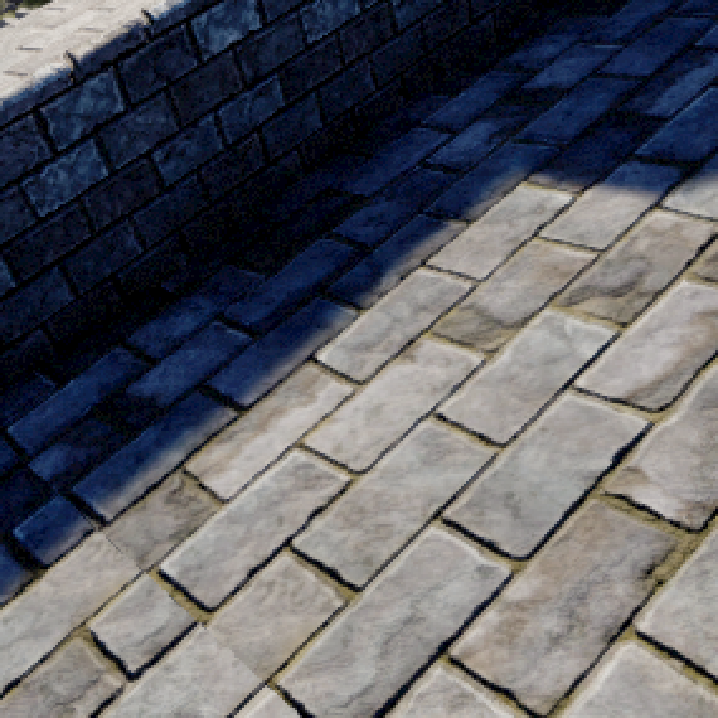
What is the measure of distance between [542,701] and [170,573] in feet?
3.53

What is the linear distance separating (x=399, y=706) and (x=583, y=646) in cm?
45

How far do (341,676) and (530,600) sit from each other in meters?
0.50

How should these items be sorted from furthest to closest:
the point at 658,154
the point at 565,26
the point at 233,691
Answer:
the point at 565,26 → the point at 658,154 → the point at 233,691

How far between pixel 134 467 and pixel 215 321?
0.82 m

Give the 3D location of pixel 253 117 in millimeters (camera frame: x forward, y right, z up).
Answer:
(3727, -503, 1084)

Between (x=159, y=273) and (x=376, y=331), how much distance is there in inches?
46.3

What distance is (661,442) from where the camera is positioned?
92.7 inches

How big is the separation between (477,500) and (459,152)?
2090mm

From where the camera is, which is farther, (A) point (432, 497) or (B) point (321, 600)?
(A) point (432, 497)

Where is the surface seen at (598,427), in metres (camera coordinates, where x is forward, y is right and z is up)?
(2.42, 0.66, -0.21)

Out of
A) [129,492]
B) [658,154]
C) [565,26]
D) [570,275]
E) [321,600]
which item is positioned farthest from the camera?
[565,26]

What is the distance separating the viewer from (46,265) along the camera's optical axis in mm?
3176

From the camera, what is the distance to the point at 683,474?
7.40ft

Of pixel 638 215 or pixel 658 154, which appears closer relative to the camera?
pixel 638 215

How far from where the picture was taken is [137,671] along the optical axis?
2.07 meters

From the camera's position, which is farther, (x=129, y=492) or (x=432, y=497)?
(x=129, y=492)

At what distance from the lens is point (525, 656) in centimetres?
194

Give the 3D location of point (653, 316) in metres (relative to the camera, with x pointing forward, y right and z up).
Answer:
(2.76, 0.91, 0.12)

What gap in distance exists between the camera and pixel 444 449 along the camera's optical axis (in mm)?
2479

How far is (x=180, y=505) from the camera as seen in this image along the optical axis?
2.54m

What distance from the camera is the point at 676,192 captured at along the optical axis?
3250mm

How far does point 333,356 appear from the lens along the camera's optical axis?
9.60ft
